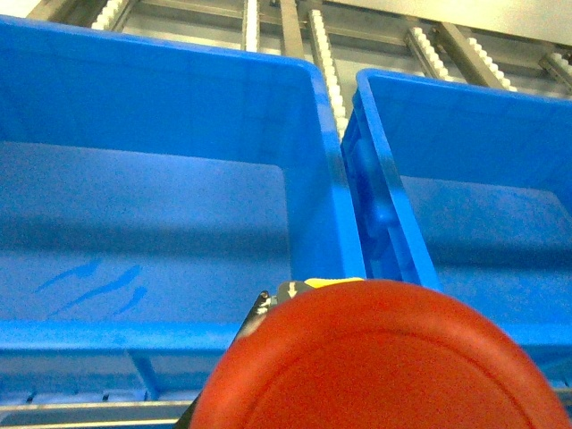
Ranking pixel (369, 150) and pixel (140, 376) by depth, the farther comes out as pixel (369, 150).
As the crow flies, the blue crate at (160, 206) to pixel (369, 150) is 25.4 cm.
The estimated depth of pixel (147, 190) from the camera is 44.6 cm.
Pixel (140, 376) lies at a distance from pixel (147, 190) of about 26.6 cm.
